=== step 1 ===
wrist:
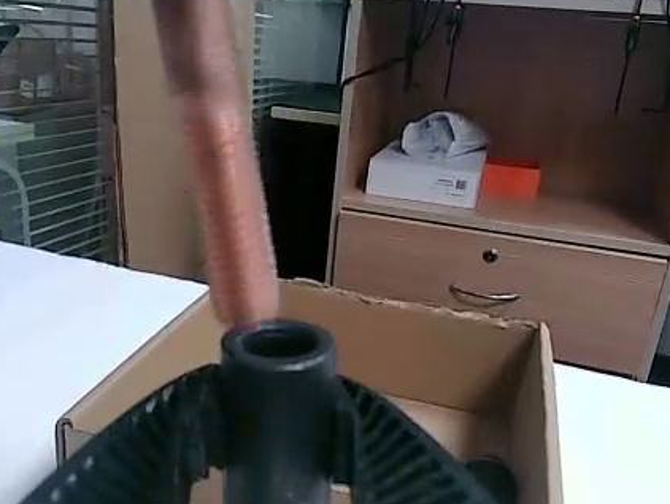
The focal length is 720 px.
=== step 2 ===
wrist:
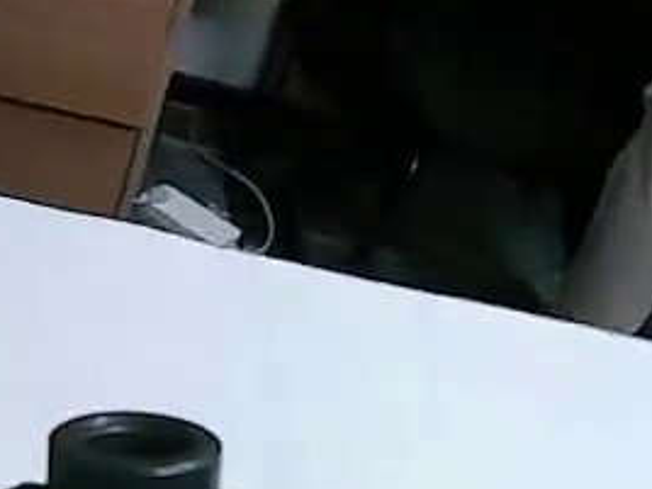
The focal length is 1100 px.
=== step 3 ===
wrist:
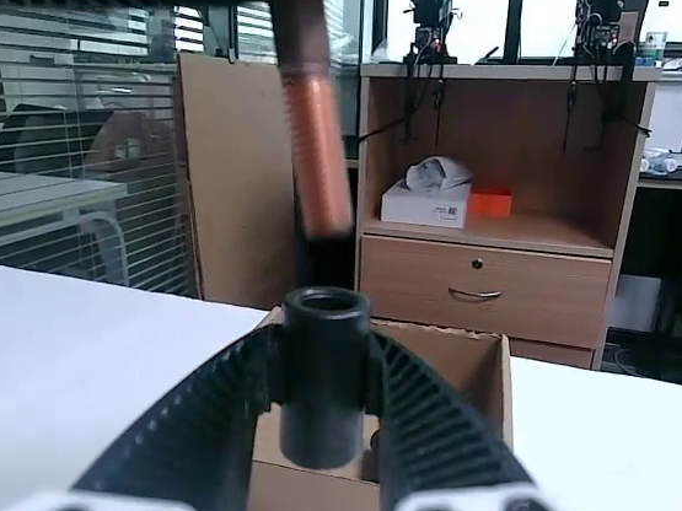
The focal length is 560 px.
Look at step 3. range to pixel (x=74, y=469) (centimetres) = 28.4
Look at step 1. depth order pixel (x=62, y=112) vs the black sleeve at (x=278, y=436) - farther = pixel (x=62, y=112)
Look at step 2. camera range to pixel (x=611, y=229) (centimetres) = 137.4
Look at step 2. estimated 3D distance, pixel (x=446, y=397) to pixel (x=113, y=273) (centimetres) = 13.5
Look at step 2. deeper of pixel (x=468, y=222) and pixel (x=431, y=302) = pixel (x=468, y=222)
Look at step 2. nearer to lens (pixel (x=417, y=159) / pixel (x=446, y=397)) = pixel (x=446, y=397)
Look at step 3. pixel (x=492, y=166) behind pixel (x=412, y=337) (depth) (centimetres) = 79.3
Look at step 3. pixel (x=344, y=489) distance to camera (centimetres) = 21.9
